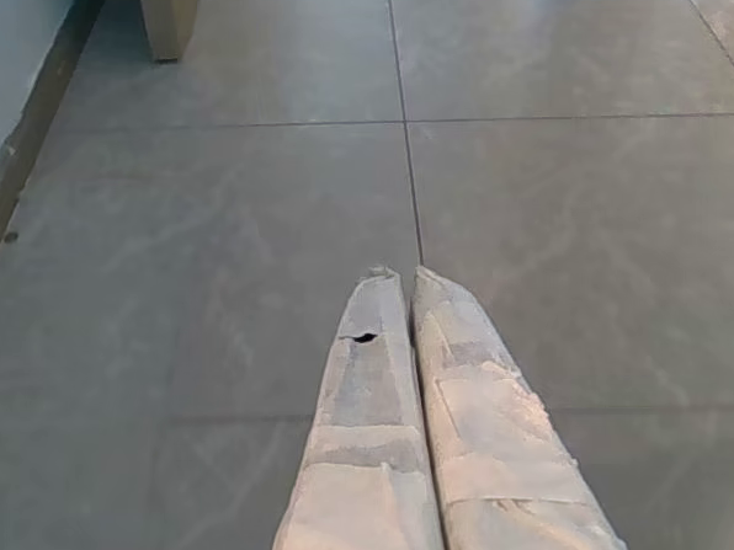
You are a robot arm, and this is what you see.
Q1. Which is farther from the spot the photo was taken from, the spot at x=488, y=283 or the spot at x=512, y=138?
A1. Farther: the spot at x=512, y=138

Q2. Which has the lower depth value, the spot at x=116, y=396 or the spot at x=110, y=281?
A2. That would be the spot at x=116, y=396.

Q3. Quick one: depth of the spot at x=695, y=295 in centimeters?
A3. Somewhere near 106.2 cm.

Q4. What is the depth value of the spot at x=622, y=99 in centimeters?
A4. I'd say 141.9 cm.

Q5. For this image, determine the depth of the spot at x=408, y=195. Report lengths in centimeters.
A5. Estimated at 121.7 cm.

